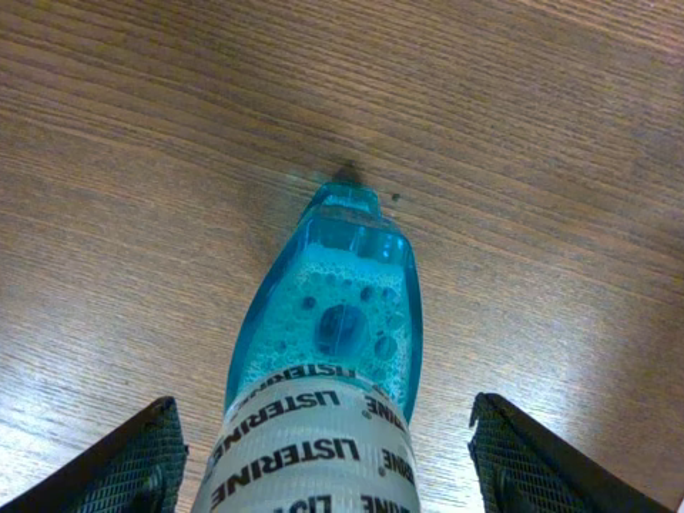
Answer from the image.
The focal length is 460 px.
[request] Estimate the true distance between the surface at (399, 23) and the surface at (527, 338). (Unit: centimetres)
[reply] About 15.8cm.
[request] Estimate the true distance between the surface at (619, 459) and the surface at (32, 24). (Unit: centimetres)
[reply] About 35.2cm.
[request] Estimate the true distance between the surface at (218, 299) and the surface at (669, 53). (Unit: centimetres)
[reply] About 22.9cm.
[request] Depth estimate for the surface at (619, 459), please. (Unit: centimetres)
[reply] About 24.4cm.
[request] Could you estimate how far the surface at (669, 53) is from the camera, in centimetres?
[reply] About 20.0cm.
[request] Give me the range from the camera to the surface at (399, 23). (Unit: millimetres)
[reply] About 197mm.
